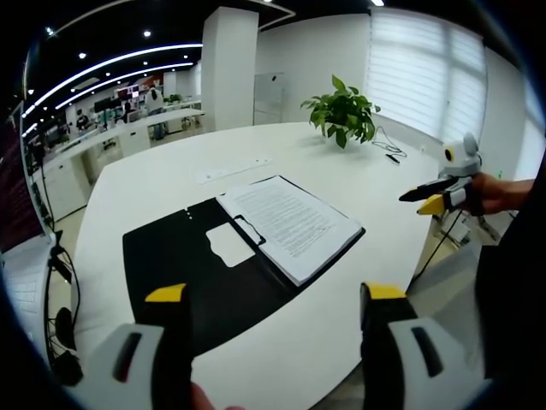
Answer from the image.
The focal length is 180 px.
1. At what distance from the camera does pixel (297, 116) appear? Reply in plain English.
Pixel (297, 116) sits about 9.6 feet away.
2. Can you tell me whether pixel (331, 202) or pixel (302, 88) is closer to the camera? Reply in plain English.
Pixel (331, 202) is closer.
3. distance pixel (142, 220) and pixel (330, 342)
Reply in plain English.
Around 1.6 feet, point to point.
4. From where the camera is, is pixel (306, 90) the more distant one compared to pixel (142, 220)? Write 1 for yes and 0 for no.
1
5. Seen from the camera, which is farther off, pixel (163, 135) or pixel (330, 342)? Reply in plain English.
Farther: pixel (163, 135)
